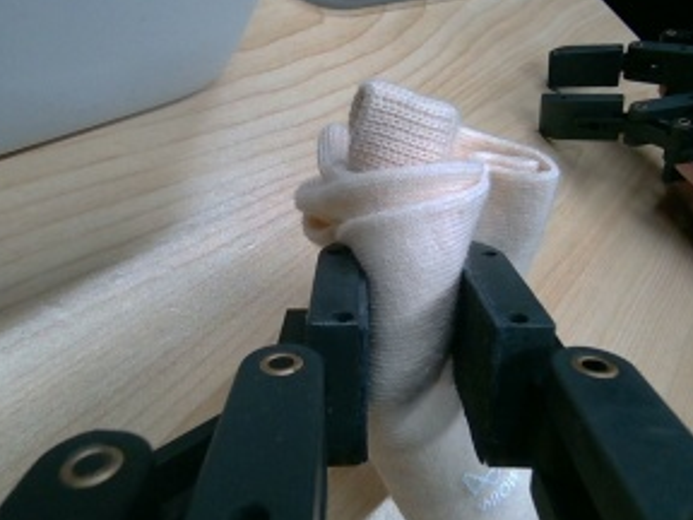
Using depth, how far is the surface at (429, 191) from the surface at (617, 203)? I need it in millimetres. About 240 mm.
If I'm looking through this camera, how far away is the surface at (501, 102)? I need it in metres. Roughly 0.278 m.
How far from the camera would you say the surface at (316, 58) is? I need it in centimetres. Looks like 22.2 cm.
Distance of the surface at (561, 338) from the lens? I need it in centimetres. That's 20.8 cm.
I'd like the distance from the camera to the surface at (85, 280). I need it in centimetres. Estimated at 13.4 cm.
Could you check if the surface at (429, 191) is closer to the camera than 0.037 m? No.
